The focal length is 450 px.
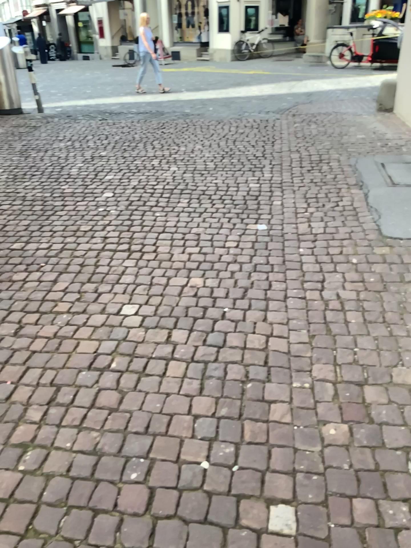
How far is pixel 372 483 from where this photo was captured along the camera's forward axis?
1573 mm

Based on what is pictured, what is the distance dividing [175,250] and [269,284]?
0.82 metres

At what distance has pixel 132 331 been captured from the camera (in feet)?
8.00

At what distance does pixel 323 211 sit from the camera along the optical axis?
3754 mm

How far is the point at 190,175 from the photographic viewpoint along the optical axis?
4734mm

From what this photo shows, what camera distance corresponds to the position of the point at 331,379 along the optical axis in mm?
2043

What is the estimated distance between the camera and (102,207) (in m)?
4.10

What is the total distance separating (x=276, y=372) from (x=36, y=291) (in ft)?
5.41

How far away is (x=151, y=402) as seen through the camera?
1.98 meters

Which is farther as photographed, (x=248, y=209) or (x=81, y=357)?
(x=248, y=209)

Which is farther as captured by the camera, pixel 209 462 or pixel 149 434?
pixel 149 434

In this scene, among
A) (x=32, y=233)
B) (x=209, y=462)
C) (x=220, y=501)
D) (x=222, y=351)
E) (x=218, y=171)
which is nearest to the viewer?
(x=220, y=501)

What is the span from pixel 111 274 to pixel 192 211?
1.15m

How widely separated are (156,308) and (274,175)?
2529mm

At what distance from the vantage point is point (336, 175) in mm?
4508

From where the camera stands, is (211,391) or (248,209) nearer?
(211,391)

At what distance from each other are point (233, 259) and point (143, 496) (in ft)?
5.95

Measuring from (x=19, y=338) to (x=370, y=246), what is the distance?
7.66 ft

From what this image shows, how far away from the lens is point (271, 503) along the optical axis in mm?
1538

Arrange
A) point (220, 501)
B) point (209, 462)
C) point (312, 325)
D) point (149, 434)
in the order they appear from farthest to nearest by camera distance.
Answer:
point (312, 325) → point (149, 434) → point (209, 462) → point (220, 501)

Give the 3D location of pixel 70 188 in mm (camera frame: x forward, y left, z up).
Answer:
(4613, 1373, 816)

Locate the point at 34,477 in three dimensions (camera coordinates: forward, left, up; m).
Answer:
(1.68, 0.64, -0.78)

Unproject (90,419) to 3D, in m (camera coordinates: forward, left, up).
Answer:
(1.91, 0.49, -0.64)
